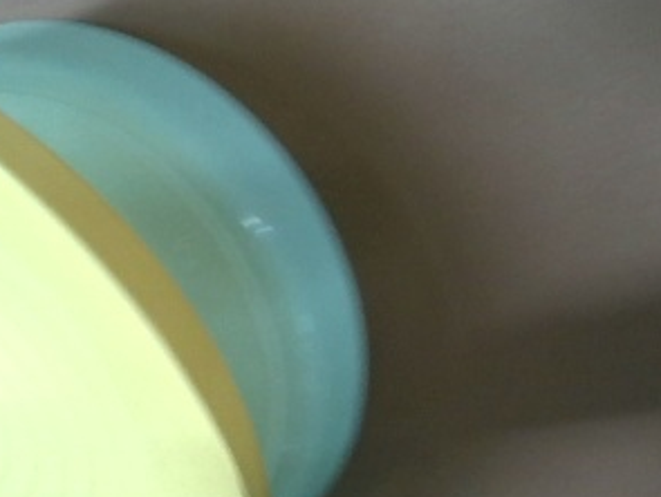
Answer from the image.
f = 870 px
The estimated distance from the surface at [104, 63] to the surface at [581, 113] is twelve centimetres.
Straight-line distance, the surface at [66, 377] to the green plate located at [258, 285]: six centimetres.
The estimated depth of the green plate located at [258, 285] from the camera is twenty-two centimetres.
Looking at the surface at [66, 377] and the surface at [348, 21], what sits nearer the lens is the surface at [66, 377].
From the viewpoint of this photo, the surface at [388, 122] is twenty-one centimetres away.
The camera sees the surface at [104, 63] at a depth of twenty-two centimetres.
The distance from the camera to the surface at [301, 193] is twenty-two centimetres.
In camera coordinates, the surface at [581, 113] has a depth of nineteen centimetres.
